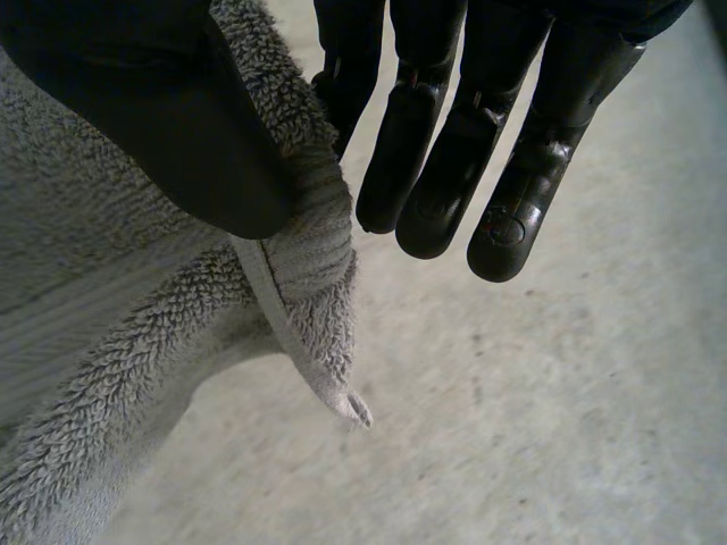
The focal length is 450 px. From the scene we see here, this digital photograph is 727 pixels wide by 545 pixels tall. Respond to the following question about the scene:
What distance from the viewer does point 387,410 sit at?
0.584 metres

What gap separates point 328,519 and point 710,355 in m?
0.757

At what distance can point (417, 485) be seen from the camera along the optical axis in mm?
583

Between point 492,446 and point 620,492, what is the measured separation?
25.5 centimetres

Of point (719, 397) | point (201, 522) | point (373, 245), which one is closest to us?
point (201, 522)

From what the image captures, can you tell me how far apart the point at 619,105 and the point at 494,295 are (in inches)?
18.21

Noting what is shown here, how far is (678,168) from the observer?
0.831 m

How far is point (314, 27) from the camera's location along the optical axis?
24.66 inches

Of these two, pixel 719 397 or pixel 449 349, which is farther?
pixel 719 397

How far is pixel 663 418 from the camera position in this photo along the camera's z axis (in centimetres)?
75.1

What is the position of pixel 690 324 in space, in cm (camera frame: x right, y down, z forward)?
(60.3, 10.1, 80.9)

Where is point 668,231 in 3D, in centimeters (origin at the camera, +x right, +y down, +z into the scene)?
(56.1, -6.9, 80.6)

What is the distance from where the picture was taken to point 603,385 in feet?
2.359

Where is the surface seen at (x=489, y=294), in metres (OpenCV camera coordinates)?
(0.190, 0.038, 0.656)

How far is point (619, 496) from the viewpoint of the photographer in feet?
2.277

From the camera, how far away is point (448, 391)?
615 millimetres

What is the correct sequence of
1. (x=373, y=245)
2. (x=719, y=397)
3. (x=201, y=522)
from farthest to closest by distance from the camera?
1. (x=719, y=397)
2. (x=373, y=245)
3. (x=201, y=522)

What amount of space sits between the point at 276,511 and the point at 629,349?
61.9 cm

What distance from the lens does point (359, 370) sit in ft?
1.898

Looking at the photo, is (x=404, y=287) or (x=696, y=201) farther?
(x=696, y=201)

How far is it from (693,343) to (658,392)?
0.133 metres

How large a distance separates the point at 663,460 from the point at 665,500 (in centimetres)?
6.1
